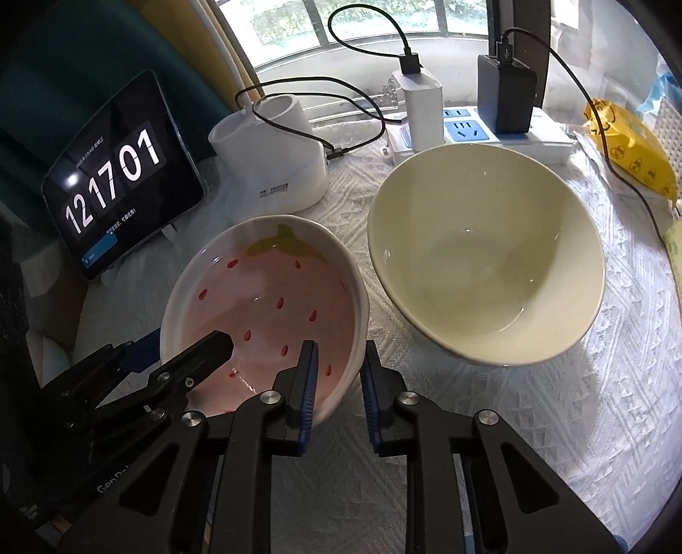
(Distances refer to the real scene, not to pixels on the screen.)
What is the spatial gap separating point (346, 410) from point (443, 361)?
6.3 cm

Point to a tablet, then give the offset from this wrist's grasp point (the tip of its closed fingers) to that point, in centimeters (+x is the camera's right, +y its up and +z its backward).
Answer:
(119, 188), offset (-24.8, 13.9, -7.9)

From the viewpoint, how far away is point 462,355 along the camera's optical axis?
79 millimetres

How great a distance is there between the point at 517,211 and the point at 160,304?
0.30 meters

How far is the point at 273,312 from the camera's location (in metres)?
0.16

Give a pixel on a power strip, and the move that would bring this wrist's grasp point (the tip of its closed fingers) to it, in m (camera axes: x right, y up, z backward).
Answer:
(482, 132), offset (0.123, 0.161, -0.045)

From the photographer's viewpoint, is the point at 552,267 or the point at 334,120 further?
the point at 334,120

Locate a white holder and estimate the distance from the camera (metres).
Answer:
(273, 162), 0.209 metres

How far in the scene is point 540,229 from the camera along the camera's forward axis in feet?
0.38

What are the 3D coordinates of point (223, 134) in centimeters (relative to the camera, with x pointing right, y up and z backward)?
(-10.4, 13.3, -19.9)

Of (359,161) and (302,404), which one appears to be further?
(359,161)

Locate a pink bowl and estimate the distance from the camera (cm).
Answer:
[264,290], 16.3 cm

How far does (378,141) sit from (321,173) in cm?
6.9

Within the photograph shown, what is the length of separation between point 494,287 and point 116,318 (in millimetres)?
370

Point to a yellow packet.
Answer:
(631, 149)

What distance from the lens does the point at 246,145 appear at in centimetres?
19.3

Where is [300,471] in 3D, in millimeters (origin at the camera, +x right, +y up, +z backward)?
(-22, -117, -127)

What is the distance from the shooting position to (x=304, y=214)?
0.696 ft

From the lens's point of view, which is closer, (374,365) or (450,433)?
(450,433)

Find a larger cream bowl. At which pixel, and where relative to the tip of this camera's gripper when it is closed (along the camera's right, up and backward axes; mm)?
(482, 264), offset (92, 45, -21)

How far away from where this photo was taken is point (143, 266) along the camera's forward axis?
24.5 cm

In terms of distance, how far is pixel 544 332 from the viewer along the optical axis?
0.304 ft

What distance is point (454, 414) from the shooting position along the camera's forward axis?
0.226 ft
